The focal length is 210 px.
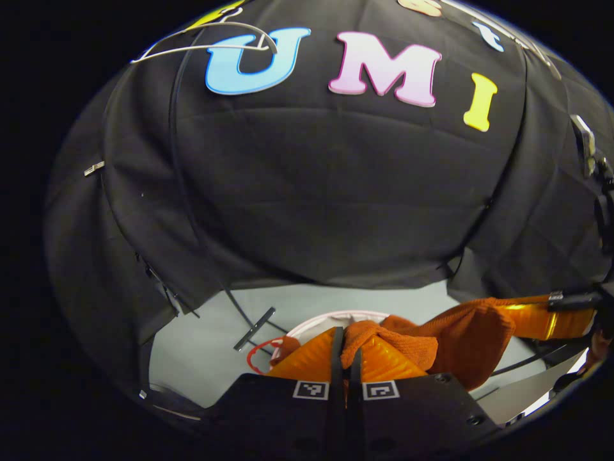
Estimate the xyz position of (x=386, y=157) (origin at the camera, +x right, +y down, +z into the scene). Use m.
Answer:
(0.246, -0.272, 0.583)

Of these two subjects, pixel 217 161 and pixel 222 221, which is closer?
pixel 217 161

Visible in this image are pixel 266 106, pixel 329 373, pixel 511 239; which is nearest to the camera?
pixel 329 373

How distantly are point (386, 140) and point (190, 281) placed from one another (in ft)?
3.563

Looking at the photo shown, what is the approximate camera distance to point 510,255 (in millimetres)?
673

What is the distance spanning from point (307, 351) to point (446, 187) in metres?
0.825

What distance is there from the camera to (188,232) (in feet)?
2.447

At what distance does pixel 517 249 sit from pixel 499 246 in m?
0.117

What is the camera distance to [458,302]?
2.987ft

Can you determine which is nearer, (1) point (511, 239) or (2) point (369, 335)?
(2) point (369, 335)

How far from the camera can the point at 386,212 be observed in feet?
2.404

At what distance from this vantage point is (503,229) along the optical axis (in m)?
0.692

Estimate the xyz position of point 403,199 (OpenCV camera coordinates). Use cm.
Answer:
(35.4, -13.5, 69.2)

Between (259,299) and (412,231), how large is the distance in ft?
2.808

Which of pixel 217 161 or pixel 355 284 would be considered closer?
pixel 217 161

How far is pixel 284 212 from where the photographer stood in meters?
0.719

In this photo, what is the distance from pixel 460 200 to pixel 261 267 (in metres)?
0.972

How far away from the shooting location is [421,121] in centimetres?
49.5

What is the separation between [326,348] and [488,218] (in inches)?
45.51

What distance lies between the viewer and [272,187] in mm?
648

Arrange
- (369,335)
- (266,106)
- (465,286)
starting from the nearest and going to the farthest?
(369,335)
(266,106)
(465,286)

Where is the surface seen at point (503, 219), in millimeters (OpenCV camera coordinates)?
(986, -75, 679)

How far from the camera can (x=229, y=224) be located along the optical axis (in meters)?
0.749
